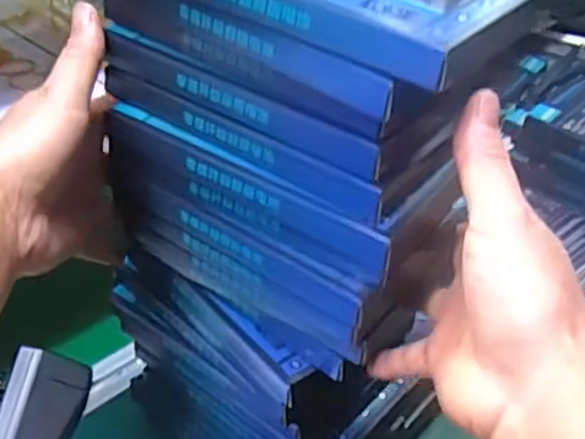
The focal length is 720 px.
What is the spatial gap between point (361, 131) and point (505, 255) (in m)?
0.08

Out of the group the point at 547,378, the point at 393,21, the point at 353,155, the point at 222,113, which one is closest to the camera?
the point at 547,378

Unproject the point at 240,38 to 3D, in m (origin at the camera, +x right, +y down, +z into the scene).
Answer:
(-0.022, -0.076, 0.303)

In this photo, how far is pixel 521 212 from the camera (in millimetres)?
258

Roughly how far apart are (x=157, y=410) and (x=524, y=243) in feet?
1.21

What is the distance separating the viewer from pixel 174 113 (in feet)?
1.16

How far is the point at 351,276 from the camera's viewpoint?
330 mm

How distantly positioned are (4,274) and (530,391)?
0.22m

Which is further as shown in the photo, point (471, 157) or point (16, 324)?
point (16, 324)

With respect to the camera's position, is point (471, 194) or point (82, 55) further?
point (82, 55)

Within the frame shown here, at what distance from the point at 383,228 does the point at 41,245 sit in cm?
15.7

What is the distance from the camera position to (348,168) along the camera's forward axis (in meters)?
0.30

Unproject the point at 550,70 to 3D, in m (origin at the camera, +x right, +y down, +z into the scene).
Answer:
(0.343, -0.198, 0.959)

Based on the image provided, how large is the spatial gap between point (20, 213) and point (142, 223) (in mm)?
100

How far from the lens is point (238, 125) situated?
0.33m

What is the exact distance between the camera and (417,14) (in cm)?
27.1

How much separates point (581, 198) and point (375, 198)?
430 millimetres

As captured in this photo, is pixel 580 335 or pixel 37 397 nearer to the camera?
pixel 580 335

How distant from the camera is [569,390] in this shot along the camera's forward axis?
232 millimetres

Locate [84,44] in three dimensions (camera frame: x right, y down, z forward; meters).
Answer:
(-0.101, -0.085, 0.348)

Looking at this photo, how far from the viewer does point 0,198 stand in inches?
12.06

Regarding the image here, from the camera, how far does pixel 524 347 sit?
9.54 inches

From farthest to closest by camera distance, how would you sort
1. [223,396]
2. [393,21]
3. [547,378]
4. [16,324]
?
1. [16,324]
2. [223,396]
3. [393,21]
4. [547,378]
